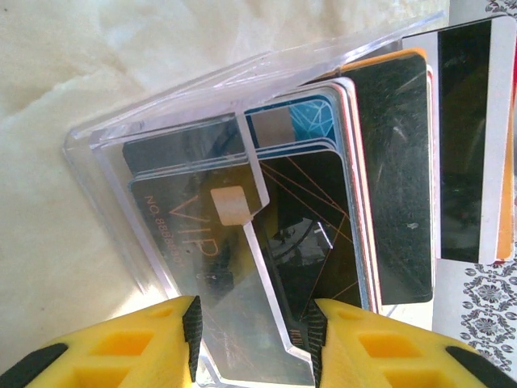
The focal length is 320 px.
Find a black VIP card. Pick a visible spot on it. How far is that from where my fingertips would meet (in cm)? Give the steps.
Where the fingertips would meet: pixel (255, 312), depth: about 9.4 cm
Black VIP card: pixel (302, 229), depth: about 7.7 cm
Ahead = object depth - fingertip depth = 7.7 - 9.4 = -1.7 cm
Right of the fingertips: about 1.1 cm
Down from the fingertips: about -2.6 cm
Straight-line distance = sqrt(ahead^2 + right^2 + down^2) = sqrt((-1.7)^2 + 1.1^2 + (-2.6)^2) = 3.3 cm
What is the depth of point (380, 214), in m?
0.100
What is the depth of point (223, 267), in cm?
8.8
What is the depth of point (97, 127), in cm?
8.6
